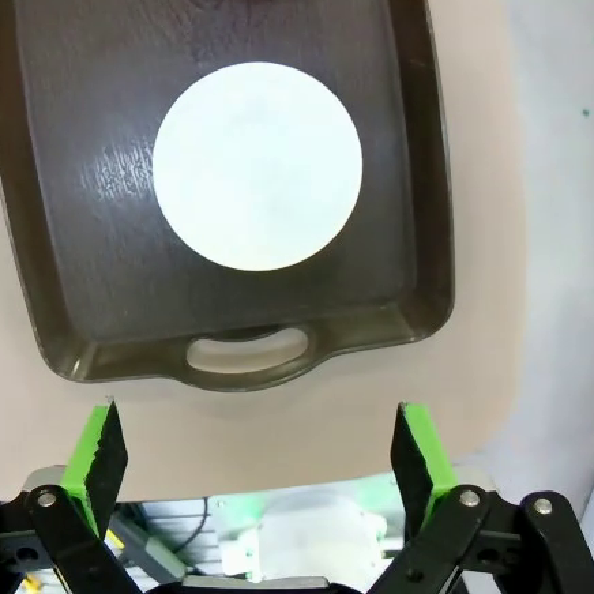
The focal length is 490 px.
(1) Would a 9 centimetres slot accommodate the bowl near x=256, y=166 widthwise?
A) No B) Yes
Solution: A
